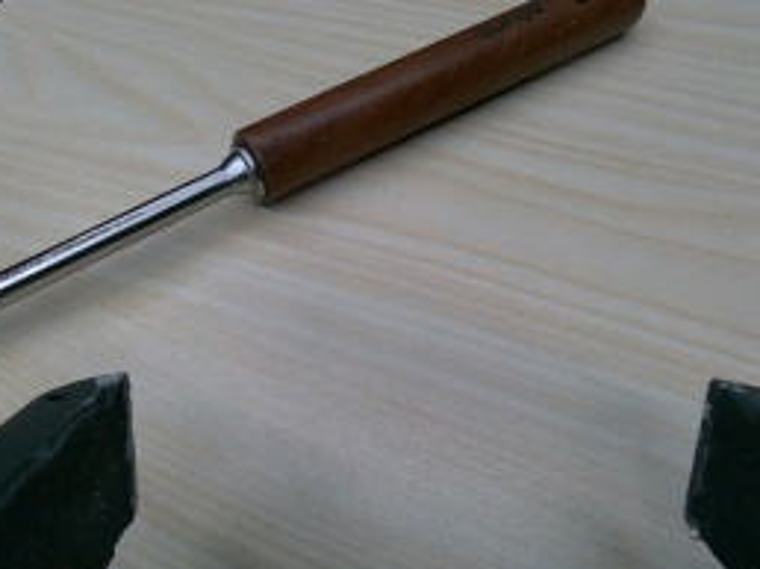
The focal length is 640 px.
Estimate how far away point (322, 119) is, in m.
0.15
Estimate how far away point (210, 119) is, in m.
0.18
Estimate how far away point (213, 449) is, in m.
0.12
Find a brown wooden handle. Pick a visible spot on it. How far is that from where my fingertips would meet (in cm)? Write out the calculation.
Where the fingertips would meet: pixel (396, 402), depth ~ 11.2 cm
Brown wooden handle: pixel (393, 101), depth ~ 15.5 cm
Ahead = object depth - fingertip depth = 15.5 - 11.2 = 4.3 cm
Right of the fingertips ~ 0.3 cm
Down from the fingertips ~ -7.0 cm
Distance = sqrt(ahead**2 + right**2 + down**2) = sqrt(4.3**2 + 0.3**2 + (-7.0)**2) = 8.2 cm
